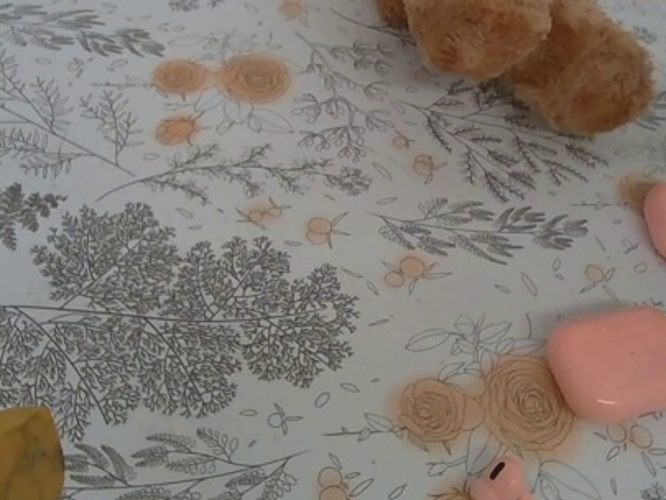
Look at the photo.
Q1. Estimate the real-world distance between the spot at x=45, y=435 and the spot at x=574, y=158. I need it in meters.
A1. About 0.318 m, straight-line.

Q2. Distance of the spot at x=138, y=311 from the lens (meters)?
A2. Around 0.281 m.

Q3. What's nearer the camera in this picture, the spot at x=318, y=76 or the spot at x=73, y=400?
A3. The nearer one is the spot at x=73, y=400.

Q4. Distance between the spot at x=326, y=124 and the spot at x=73, y=400 please
I need it in meters.
A4. Somewhere around 0.181 m.

Q5. Please tell me whether the spot at x=45, y=435 or the spot at x=490, y=208 is farther from the camera.
A5. The spot at x=490, y=208 is the farther one.

Q6. Tell me how far into the scene the spot at x=574, y=158 sits, measured from the camera. I need it in meters.
A6. Approximately 0.350 m.

Q7. So is the spot at x=326, y=124 further from the camera than 0.6 m, would you say? Reply YES or NO.
A7. NO

